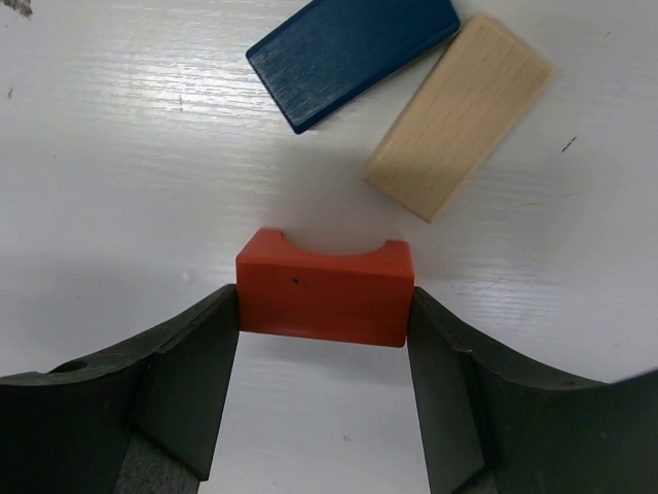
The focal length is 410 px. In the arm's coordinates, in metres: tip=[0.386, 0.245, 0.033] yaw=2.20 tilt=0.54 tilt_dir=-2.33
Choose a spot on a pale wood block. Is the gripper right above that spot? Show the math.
Pale wood block: at (487, 79)
Going straight down, the gripper lands at: (322, 295)
Gap right in the picture ≈ 0.051 m
Gap up in the picture ≈ 0.074 m
Picture right, in the arm's axes = (cos(yaw), sin(yaw)) = (cos(2.20), sin(2.20)) = (-0.589, 0.808)
Picture up, in the arm's axes = (-sin(yaw), cos(yaw)) = (-0.808, -0.589)
Move = gap right × picture right + gap up × picture up = 0.051 × (-0.589, 0.808) + 0.074 × (-0.808, -0.589) = (-0.090, -0.002) m
New position = tip + move = (0.386, 0.245) + (-0.090, -0.002) = (0.296, 0.243) m
Distance to move = √((-0.090)² + (-0.002)²) = 0.090 m
Lined up (within 0.02 m)? 0.090 ≥ 0.02, so no
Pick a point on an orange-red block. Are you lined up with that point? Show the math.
Orange-red block: at (295, 292)
Going straight down, the gripper lands at: (322, 295)
Gap right in the picture ≈ -0.007 m
Gap up in the picture ≈ 0.008 m
Picture right, in the arm's axes = (cos(yaw), sin(yaw)) = (cos(2.20), sin(2.20)) = (-0.589, 0.808)
Picture up, in the arm's axes = (-sin(yaw), cos(yaw)) = (-0.808, -0.589)
Move = gap right × picture right + gap up × picture up = -0.007 × (-0.589, 0.808) + 0.008 × (-0.808, -0.589) = (-0.002, -0.010) m
New position = tip + move = (0.386, 0.245) + (-0.002, -0.010) = (0.384, 0.235) m
Distance to move = √((-0.002)² + (-0.010)²) = 0.010 m
Lined up (within 0.02 m)? 0.010 < 0.02, so yes
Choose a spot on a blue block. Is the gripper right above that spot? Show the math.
Blue block: at (336, 46)
Going straight down, the gripper lands at: (322, 295)
Gap right in the picture ≈ 0.006 m
Gap up in the picture ≈ 0.082 m
Picture right, in the arm's axes = (cos(yaw), sin(yaw)) = (cos(2.20), sin(2.20)) = (-0.589, 0.808)
Picture up, in the arm's axes = (-sin(yaw), cos(yaw)) = (-0.808, -0.589)
Move = gap right × picture right + gap up × picture up = 0.006 × (-0.589, 0.808) + 0.082 × (-0.808, -0.589) = (-0.070, -0.043) m
New position = tip + move = (0.386, 0.245) + (-0.070, -0.043) = (0.316, 0.202) m
Distance to move = √((-0.070)² + (-0.043)²) = 0.082 m
Lined up (within 0.02 m)? 0.082 ≥ 0.02, so no
